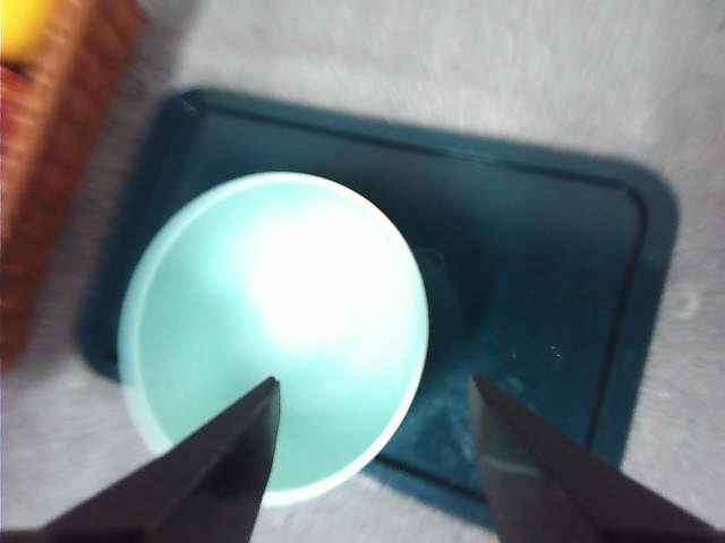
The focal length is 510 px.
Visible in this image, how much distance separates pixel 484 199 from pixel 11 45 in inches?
10.02

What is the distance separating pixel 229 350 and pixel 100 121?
164 mm

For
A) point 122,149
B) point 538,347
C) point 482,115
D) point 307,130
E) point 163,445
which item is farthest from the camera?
point 122,149

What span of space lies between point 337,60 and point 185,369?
0.172 m

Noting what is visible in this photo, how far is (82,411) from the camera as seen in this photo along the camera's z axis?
0.274 meters

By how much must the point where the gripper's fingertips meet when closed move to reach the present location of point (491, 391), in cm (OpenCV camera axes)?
(2.5, -0.3, -1.3)

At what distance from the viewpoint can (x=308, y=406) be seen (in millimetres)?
231

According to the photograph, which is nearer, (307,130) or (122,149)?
(307,130)

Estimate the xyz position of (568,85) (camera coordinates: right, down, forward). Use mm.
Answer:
(90, -85, 235)

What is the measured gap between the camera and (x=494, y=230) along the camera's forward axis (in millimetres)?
230

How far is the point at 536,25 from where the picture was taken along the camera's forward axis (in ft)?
0.800

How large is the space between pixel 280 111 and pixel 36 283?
16.8 cm

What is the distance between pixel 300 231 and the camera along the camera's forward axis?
0.237 meters

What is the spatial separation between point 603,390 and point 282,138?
0.192 meters

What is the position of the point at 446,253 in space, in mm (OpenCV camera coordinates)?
(35, -7, 234)

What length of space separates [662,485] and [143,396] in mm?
206

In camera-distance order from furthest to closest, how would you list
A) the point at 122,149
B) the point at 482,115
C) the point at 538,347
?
the point at 122,149
the point at 482,115
the point at 538,347

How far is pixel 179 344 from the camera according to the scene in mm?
222

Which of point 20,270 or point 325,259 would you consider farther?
point 20,270

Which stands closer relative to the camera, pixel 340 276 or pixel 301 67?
pixel 340 276

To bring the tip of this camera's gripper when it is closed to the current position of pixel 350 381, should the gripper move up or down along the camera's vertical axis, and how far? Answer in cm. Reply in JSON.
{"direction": "down", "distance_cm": 2.1}

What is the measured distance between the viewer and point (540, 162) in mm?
227

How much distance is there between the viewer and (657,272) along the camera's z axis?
0.685 ft

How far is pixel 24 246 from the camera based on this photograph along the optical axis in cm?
26.6

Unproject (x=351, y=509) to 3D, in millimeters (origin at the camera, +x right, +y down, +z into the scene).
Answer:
(-9, 107, 229)

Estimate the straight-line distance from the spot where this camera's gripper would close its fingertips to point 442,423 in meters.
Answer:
0.110

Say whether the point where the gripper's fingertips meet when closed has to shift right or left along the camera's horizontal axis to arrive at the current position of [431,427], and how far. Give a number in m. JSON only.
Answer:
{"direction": "right", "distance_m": 0.025}
